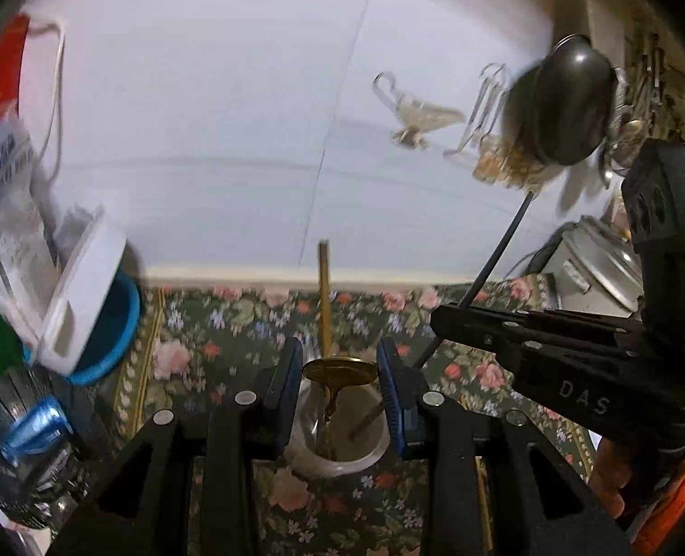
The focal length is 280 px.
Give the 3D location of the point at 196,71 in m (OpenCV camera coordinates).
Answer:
(-0.143, -0.203, 0.189)

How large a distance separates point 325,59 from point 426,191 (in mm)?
220

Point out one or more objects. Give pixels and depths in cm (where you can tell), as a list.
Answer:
- silver pot (594, 265)
- gold spoon (340, 370): 12.0 cm
- blue bowl (112, 342): 23.8 cm
- thin gold stick (324, 296): 22.2 cm
- white tub (81, 292)
- brown stick (367, 424)

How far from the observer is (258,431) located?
6.9 cm

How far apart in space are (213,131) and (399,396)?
0.292m

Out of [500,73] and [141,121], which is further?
[500,73]

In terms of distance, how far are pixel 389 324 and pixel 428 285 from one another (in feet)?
0.366

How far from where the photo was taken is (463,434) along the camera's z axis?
0.201ft

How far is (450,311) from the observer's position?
0.137 metres

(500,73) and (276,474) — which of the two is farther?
(500,73)

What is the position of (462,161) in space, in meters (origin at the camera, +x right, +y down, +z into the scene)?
(0.167, -0.162, 0.338)

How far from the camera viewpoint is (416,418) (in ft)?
0.239

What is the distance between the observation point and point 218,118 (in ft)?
0.763

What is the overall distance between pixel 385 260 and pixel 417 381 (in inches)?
13.92

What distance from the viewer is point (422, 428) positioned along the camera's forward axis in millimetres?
70

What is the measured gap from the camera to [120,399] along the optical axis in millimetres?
221

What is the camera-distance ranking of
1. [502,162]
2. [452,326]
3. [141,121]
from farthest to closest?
[502,162]
[141,121]
[452,326]

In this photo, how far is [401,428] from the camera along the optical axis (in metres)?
0.071
